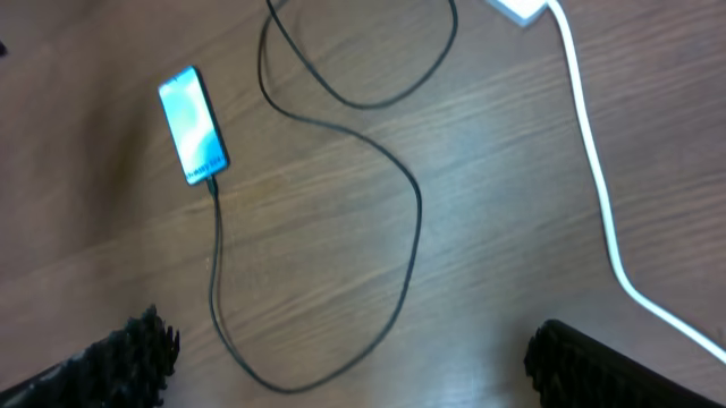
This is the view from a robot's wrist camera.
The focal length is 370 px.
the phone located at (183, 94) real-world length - 160 millimeters
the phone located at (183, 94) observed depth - 527 millimeters
